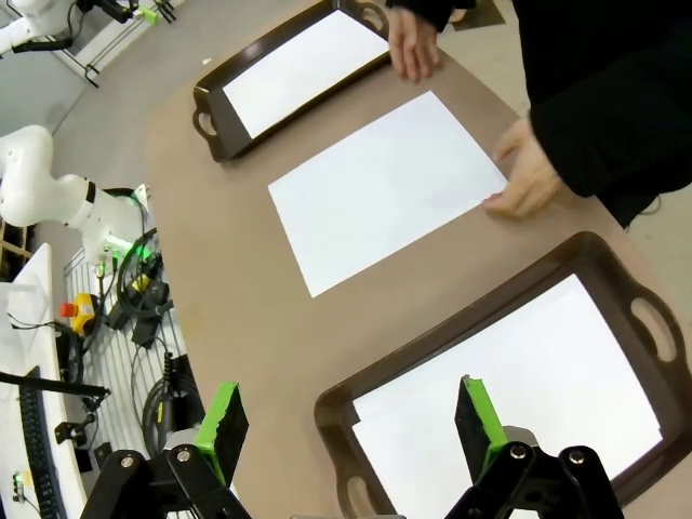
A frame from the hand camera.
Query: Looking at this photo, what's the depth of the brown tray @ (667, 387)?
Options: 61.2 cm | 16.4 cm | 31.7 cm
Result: 31.7 cm
